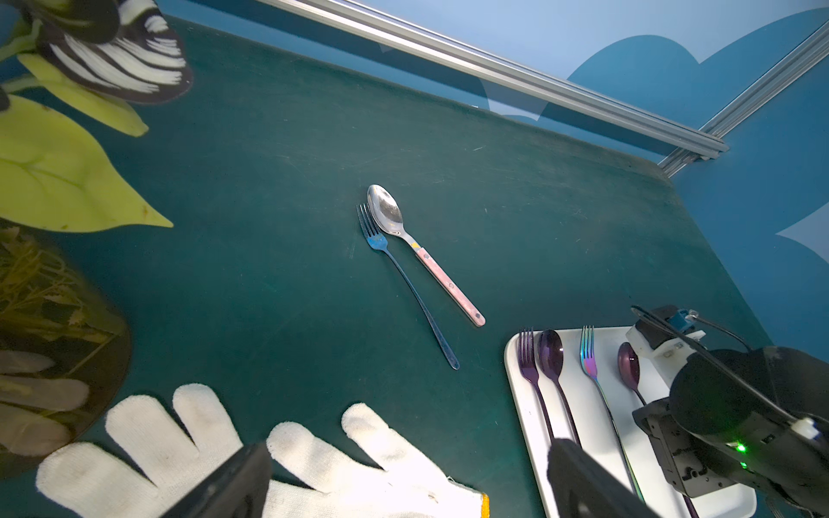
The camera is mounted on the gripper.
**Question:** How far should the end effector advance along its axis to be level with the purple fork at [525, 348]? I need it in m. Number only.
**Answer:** 0.203

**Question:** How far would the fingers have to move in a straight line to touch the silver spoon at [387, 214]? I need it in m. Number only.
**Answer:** 0.284

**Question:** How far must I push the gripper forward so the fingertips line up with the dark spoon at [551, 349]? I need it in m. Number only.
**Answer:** 0.201

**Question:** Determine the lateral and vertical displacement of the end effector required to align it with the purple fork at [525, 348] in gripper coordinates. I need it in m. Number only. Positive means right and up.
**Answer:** (0.135, -0.135)

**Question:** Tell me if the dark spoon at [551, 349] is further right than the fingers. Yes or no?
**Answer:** yes

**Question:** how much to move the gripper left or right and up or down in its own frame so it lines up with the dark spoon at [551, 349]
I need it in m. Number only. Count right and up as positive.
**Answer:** (0.164, -0.136)

